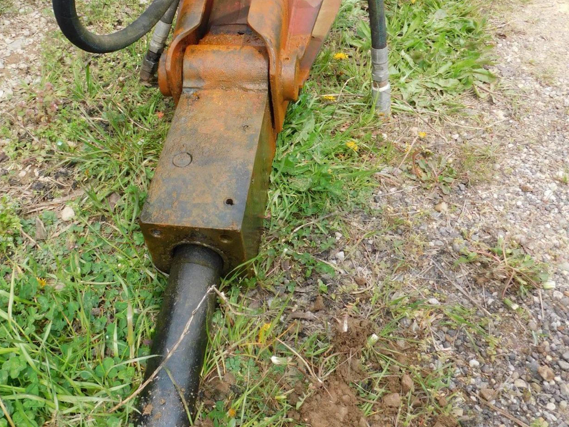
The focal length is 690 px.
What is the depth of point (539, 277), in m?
1.137
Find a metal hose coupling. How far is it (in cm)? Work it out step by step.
Location: (381, 81)
Endpoints: (378, 49), (383, 115)
Size in pixels = √((383 − 378)² + (115 − 49)²) = 66 px
Actual size ≈ 13.5 cm
Depth = focal length × actual size / size in pixels = 690 × 13.5 / 66 = 141.1 cm
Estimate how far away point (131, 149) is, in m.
1.317
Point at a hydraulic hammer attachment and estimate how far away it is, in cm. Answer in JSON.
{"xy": [226, 137], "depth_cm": 100.7}
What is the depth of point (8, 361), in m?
0.987
